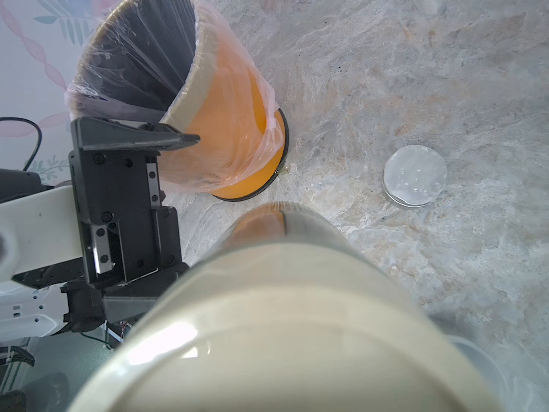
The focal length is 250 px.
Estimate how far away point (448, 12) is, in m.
0.449
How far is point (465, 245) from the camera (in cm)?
37.0
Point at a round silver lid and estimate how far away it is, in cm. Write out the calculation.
Location: (415, 174)
Edge pixels: (414, 144), (414, 207)
Size in the image = 207 − 144 = 63 px
Actual size ≈ 8.5 cm
Depth = focal length × actual size / size in the image = 250 × 8.5 / 63 = 33.7 cm
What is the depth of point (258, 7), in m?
0.613
